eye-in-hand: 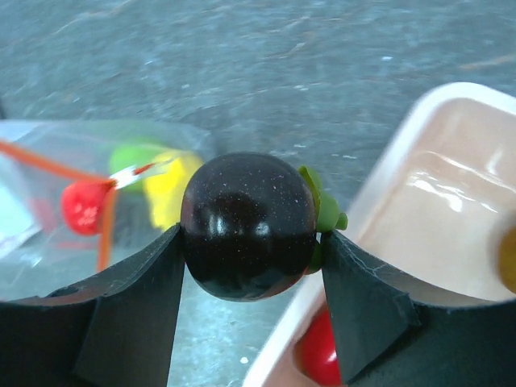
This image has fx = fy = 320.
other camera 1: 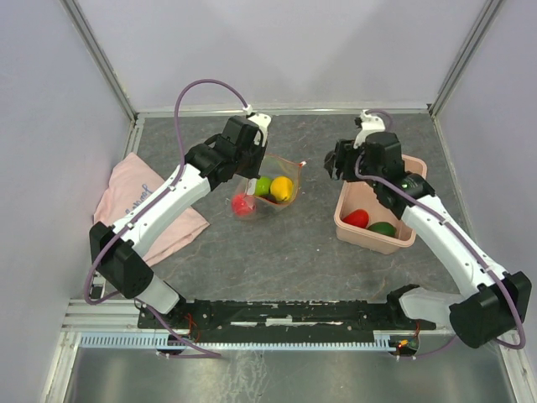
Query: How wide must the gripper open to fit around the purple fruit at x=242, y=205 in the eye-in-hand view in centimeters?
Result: The purple fruit at x=242, y=205 in the eye-in-hand view: about 5.7 cm.
